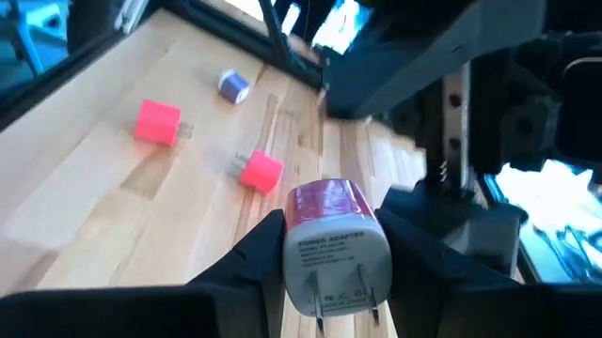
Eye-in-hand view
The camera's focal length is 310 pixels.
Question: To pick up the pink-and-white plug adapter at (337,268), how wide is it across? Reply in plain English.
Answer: Probably around 1 inch.

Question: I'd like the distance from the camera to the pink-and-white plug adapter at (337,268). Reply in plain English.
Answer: Looks like 3 inches.

